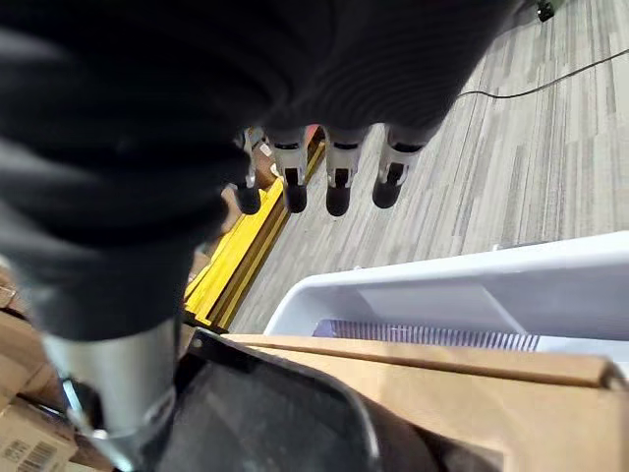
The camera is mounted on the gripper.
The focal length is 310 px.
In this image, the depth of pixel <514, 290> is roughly 18.8 centimeters.
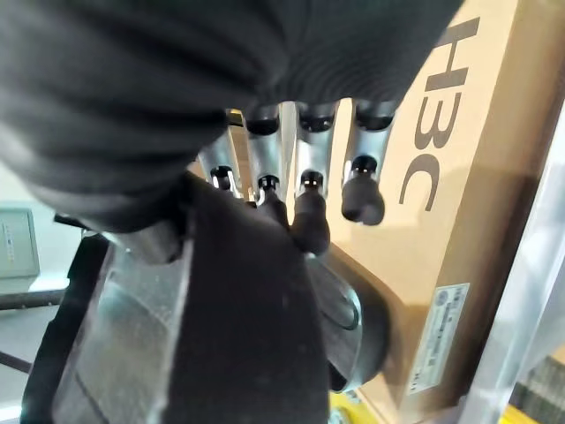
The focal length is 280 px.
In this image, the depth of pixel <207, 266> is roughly 7.0 centimeters.
